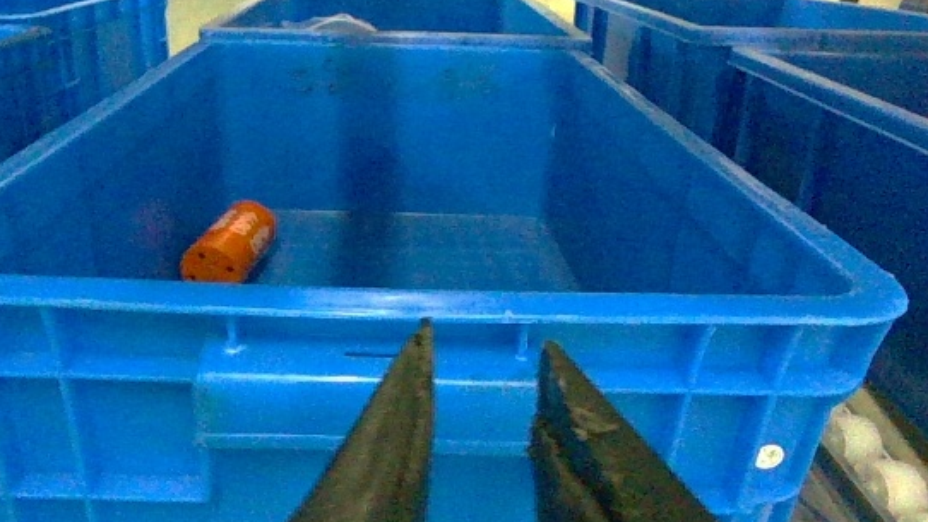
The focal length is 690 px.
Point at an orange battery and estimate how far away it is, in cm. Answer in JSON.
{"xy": [237, 240], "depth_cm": 50.0}
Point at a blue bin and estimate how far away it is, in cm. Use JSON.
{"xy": [666, 41], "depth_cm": 68.6}
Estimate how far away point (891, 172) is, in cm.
40.0
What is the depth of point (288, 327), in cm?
19.8
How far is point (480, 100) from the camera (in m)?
0.595
